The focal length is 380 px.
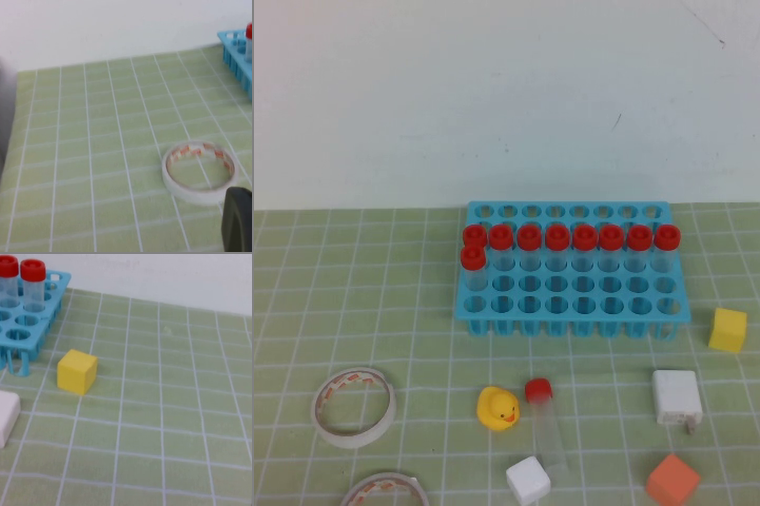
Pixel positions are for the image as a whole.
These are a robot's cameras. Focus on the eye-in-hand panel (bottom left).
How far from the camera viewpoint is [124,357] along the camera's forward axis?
1.699 feet

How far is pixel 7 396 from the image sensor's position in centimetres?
38.5

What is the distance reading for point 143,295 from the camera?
647 mm

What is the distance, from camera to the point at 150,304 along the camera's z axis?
640 mm

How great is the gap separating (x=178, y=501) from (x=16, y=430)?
0.178 metres

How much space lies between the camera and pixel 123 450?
389 mm

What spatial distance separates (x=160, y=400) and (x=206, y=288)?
0.865 ft

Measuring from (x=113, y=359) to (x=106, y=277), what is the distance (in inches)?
7.36

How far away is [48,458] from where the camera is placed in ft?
1.213

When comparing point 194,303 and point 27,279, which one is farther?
point 194,303

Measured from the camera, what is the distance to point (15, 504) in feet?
1.072

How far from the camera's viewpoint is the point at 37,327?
45.0 cm

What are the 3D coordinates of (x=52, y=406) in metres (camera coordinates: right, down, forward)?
(-0.083, 0.030, 0.426)

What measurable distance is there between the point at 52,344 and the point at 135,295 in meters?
0.197

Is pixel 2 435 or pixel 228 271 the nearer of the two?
pixel 2 435

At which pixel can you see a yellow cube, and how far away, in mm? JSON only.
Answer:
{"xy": [76, 371], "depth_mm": 427}

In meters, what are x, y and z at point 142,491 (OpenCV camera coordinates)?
(0.015, 0.106, 0.354)

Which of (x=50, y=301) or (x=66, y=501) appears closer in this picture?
(x=66, y=501)
